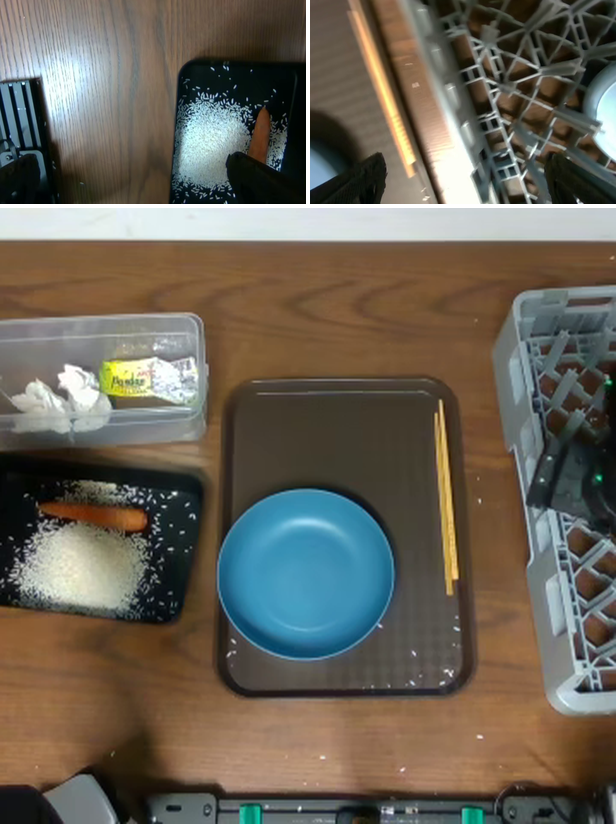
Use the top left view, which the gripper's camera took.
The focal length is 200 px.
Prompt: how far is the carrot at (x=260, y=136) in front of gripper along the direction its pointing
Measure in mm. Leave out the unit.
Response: 160

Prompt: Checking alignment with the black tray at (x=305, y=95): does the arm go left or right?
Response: right

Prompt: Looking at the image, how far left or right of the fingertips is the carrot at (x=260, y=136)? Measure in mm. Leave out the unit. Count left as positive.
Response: -186

